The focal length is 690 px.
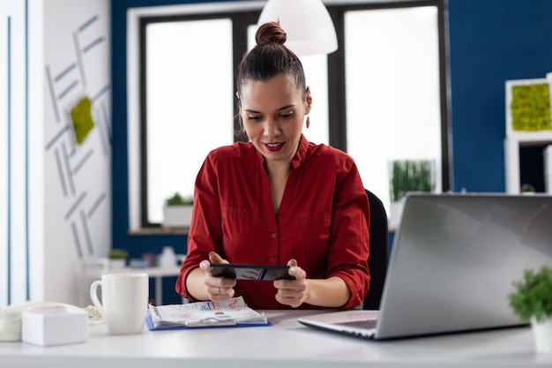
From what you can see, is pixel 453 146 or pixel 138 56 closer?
pixel 453 146

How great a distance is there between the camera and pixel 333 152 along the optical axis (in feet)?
5.73

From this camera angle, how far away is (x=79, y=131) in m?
4.31

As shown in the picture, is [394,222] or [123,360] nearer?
[123,360]

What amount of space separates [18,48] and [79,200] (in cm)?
99

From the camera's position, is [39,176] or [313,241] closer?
[313,241]

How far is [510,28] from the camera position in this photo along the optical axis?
4098 millimetres

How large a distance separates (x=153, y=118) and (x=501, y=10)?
2446mm

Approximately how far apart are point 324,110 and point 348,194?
3.18 metres

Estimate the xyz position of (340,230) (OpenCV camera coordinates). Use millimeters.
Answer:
(153, 110, 1631)

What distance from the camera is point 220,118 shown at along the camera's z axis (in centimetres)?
489

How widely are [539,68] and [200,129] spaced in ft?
7.43

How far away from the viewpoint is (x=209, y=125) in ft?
16.1

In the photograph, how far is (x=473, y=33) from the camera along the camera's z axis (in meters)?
4.14

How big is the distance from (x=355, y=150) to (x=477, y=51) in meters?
1.05

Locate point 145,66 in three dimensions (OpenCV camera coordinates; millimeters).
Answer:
(-937, -845, 4977)

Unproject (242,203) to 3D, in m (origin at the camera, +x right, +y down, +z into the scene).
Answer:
(-0.08, 0.05, 1.67)

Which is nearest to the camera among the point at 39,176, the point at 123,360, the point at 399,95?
the point at 123,360

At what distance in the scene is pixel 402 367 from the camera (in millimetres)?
827

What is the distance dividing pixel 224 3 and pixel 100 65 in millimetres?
958

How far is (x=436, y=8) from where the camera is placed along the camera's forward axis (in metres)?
4.68

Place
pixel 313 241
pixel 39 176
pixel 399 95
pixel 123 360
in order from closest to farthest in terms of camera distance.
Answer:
1. pixel 123 360
2. pixel 313 241
3. pixel 39 176
4. pixel 399 95

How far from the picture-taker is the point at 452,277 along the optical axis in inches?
38.5
